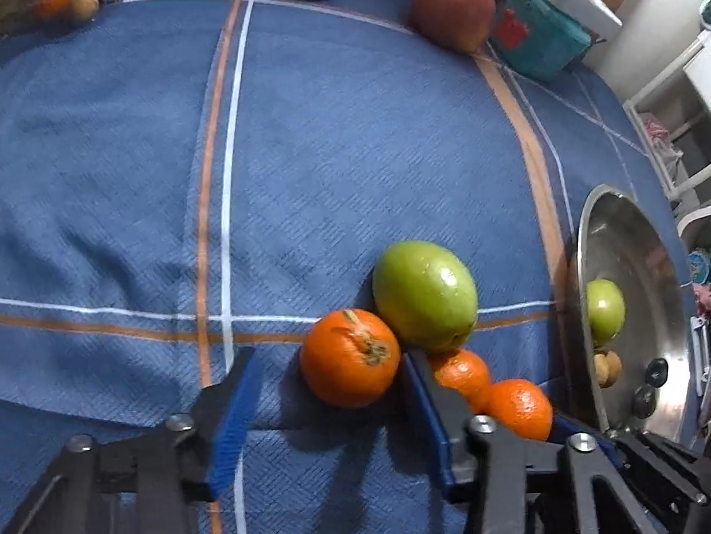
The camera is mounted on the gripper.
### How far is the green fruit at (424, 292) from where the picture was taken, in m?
0.120

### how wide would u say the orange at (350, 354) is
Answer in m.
0.033

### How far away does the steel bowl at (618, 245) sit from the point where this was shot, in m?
0.231

